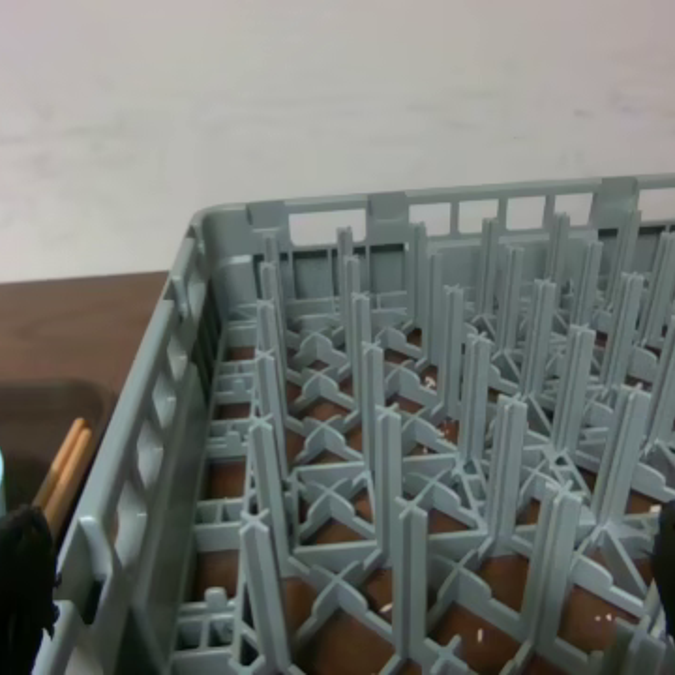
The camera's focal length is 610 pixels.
how much do we shift the wrist sideways to center the fingers on the grey rack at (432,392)
(A) 56 millimetres to the right (B) 56 millimetres to the left
Answer:
A
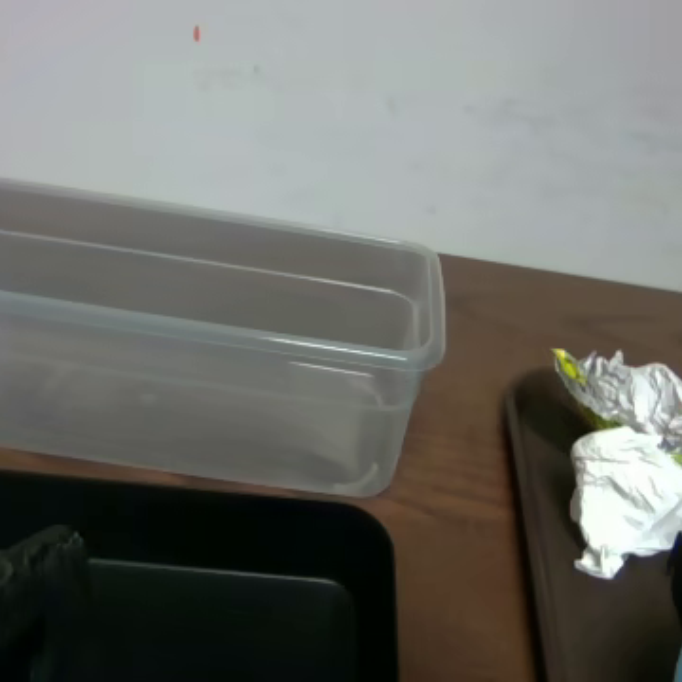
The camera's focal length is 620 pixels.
how much do we shift the wrist sideways to center the fingers on the black tray at (247,580)
(A) 58 millimetres to the right (B) 58 millimetres to the left
Answer:
B
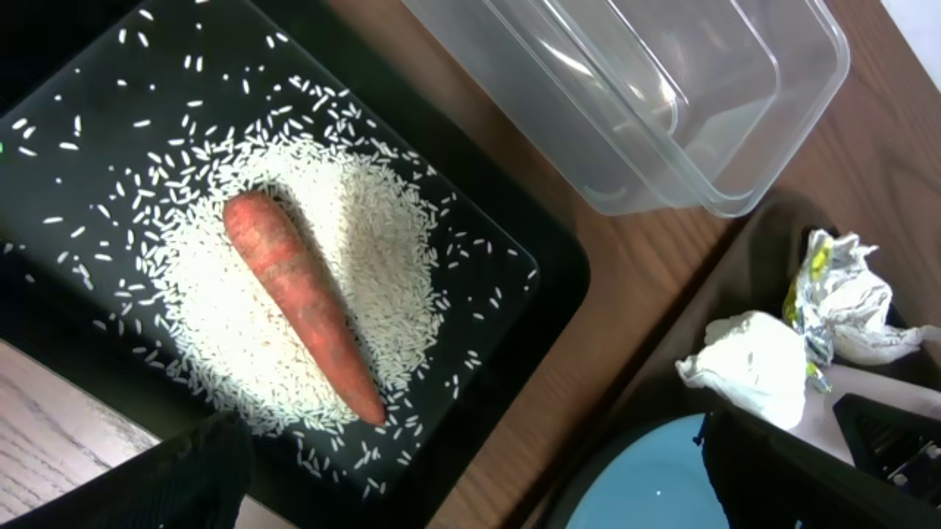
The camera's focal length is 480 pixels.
how much do we shift the wrist sideways to center the fingers on the brown tray at (746,284)
(A) 195 millimetres to the right (B) 195 millimetres to the left
Answer:
A
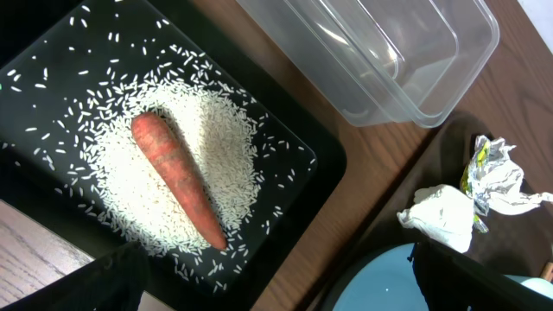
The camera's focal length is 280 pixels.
how much do we shift the wrist sideways to center the fingers on the black tray at (29,182)
(A) 186 millimetres to the left (B) 186 millimetres to the right
Answer:
A
